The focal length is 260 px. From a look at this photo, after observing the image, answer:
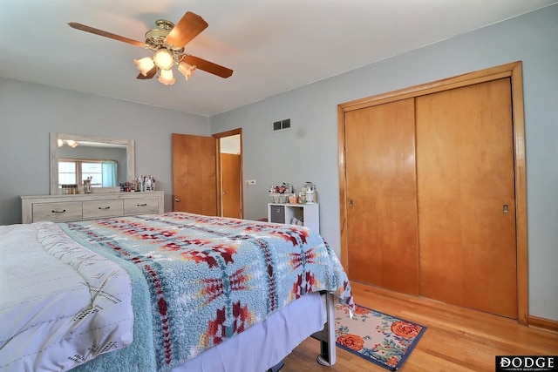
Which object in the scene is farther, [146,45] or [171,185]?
[171,185]

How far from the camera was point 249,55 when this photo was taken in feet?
8.60

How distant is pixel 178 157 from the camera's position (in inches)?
171

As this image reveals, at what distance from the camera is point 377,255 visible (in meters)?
2.88

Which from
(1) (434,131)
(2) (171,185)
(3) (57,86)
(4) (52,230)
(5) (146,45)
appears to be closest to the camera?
(4) (52,230)

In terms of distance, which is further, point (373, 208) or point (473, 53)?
point (373, 208)

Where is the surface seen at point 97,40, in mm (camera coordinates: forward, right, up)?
(2262, -1575, 1261)

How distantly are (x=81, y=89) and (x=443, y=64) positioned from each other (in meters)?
4.18

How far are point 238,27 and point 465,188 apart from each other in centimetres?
242

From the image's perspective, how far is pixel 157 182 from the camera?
418cm

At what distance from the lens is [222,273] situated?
1.09 metres

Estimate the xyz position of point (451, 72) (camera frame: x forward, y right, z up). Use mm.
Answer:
(2363, 1559, 1026)

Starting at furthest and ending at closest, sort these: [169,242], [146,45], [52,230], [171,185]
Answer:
[171,185] > [146,45] > [52,230] > [169,242]

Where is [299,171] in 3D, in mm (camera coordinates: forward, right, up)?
(3512, 276, 199)

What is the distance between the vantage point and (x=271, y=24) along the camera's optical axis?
6.92ft

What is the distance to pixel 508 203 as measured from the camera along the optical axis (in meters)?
2.16

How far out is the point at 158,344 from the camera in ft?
2.84

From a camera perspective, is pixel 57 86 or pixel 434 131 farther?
pixel 57 86

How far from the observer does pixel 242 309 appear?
113 centimetres

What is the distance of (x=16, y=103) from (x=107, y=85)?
0.99m

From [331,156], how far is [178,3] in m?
2.11

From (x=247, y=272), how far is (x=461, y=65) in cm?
255

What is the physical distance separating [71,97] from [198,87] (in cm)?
164
